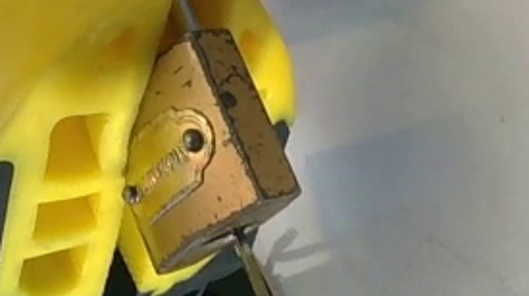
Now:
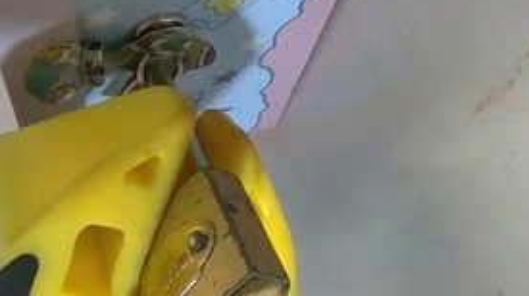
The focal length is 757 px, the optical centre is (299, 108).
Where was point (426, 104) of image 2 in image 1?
out of view
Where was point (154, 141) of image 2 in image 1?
moved
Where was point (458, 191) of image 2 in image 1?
out of view
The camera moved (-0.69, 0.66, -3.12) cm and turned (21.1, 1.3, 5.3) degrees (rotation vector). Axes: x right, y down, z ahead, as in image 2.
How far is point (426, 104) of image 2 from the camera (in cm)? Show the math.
Same point in image 1: out of view, so can't triangulate
Estimated depth ≈ 15.2 cm
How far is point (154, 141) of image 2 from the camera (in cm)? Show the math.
Same point in image 1: it moved, so can't triangulate
Estimated depth ≈ 12.0 cm
